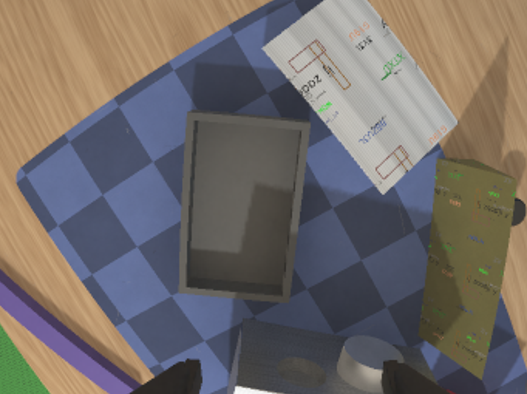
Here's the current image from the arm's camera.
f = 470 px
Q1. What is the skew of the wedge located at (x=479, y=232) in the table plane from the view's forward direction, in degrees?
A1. 5

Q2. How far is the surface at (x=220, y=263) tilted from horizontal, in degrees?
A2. 0

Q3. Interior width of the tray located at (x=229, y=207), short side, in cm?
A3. 7

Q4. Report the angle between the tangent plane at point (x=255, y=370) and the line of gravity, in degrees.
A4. 0

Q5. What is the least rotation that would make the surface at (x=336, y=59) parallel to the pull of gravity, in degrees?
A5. 75

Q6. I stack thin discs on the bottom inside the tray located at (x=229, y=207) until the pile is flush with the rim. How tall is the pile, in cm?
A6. 2

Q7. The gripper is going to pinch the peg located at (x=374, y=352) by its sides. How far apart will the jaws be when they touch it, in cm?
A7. 5

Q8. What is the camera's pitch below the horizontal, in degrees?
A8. 76

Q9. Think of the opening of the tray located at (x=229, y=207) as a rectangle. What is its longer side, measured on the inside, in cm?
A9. 12

